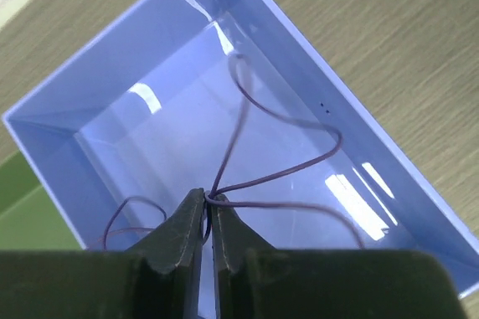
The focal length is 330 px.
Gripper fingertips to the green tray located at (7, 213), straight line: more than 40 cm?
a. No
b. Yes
a. No
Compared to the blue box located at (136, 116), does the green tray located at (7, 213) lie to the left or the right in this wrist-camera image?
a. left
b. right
a. left
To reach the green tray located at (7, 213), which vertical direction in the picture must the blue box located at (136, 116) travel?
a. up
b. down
b. down
